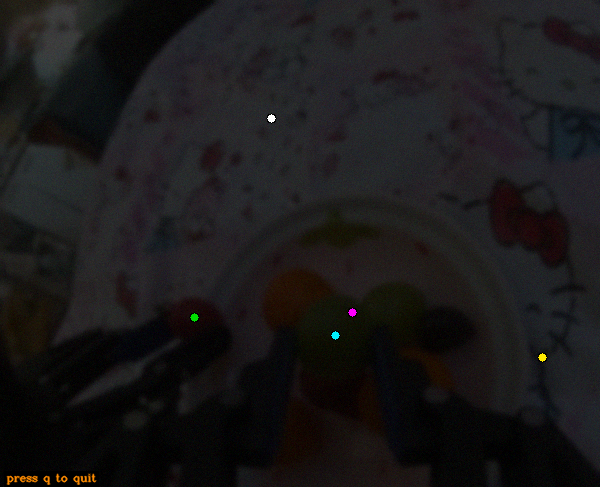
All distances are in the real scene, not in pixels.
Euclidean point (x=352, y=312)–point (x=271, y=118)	0.217 m
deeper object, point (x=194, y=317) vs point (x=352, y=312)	Point (x=194, y=317)
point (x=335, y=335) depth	0.106 m
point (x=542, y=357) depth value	0.109 m
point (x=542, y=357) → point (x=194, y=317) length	0.179 m
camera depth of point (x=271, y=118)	0.275 m
